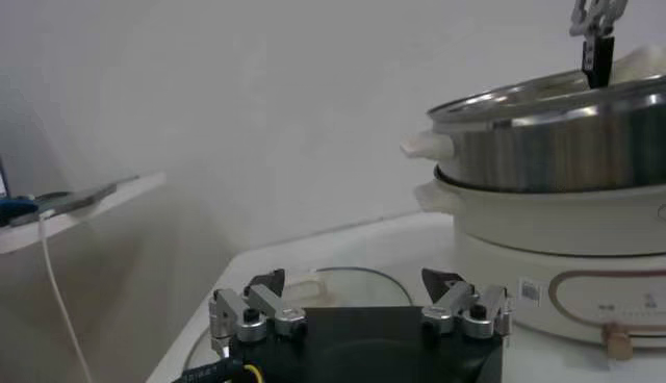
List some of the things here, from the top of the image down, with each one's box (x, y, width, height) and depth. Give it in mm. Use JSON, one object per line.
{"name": "white electric cooker", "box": [403, 71, 263, 288], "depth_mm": 266}
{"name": "stainless steel steamer pot", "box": [406, 71, 260, 123], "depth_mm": 254}
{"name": "white wall shelf", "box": [0, 173, 164, 82], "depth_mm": 336}

